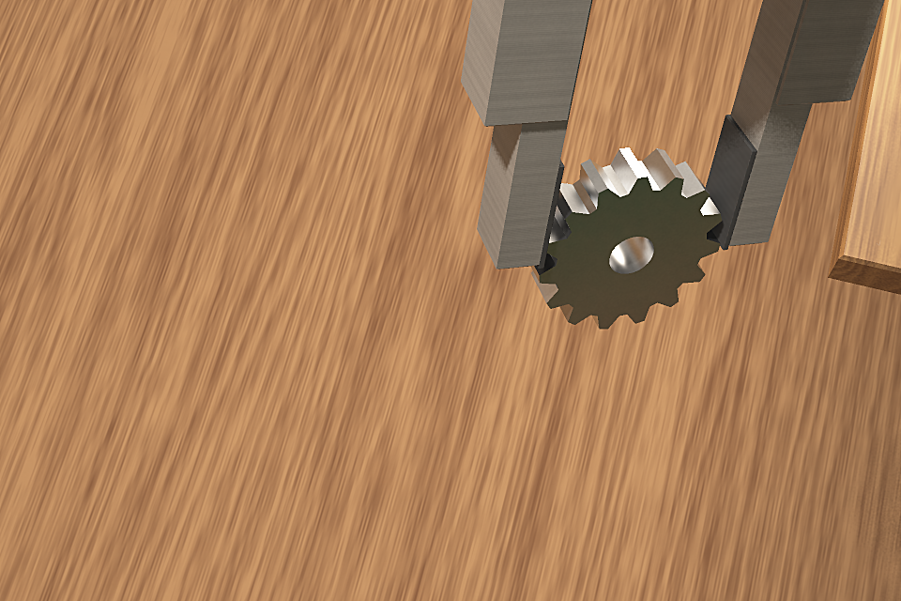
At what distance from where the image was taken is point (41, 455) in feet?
5.621

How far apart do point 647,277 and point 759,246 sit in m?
1.389

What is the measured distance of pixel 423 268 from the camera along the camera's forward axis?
180.0cm

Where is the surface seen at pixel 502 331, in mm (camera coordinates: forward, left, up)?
(1770, -59, -36)

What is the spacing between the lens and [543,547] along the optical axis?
1675mm

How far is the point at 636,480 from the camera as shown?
1704 mm

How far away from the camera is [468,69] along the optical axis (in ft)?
1.330

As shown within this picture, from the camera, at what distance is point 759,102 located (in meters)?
0.430

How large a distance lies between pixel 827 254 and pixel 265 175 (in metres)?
0.666

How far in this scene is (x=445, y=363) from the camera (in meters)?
1.755

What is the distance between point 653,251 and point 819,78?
68 millimetres

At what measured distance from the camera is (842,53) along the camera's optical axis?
1.371 ft

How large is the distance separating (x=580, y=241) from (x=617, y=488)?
50.71 inches

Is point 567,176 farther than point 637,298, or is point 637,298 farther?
point 567,176

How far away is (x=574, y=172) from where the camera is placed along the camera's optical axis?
1848mm

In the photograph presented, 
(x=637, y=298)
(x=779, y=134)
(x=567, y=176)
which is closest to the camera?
(x=779, y=134)

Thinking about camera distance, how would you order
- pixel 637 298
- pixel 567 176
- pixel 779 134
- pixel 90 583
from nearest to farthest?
pixel 779 134
pixel 637 298
pixel 90 583
pixel 567 176

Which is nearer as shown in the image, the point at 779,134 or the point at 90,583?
the point at 779,134

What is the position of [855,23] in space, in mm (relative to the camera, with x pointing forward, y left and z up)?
(412, -107, 73)

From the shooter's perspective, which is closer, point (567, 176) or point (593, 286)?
point (593, 286)

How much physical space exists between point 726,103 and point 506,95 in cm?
153.6

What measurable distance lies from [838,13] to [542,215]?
9.4 centimetres

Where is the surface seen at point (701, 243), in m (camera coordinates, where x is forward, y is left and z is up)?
(0.455, -0.073, 0.017)
